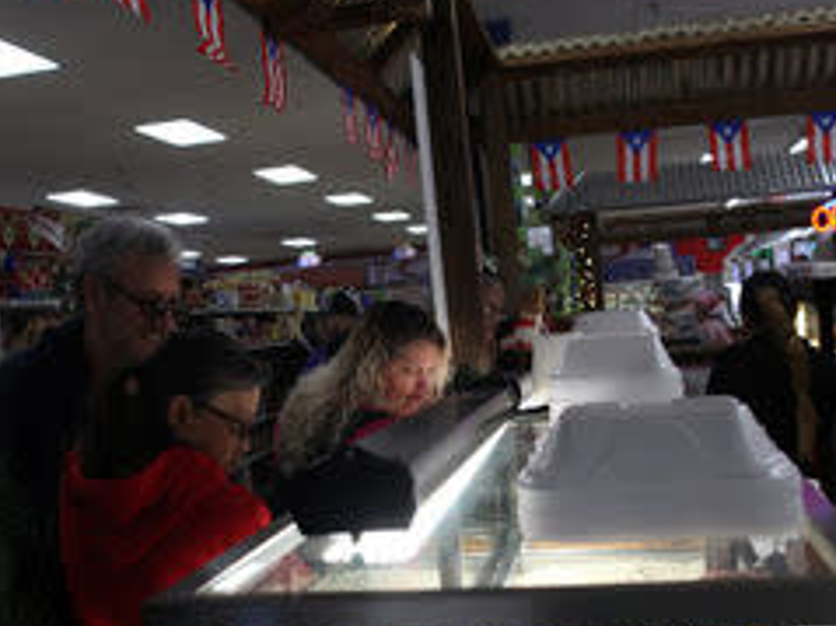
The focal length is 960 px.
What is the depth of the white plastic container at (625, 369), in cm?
207.4
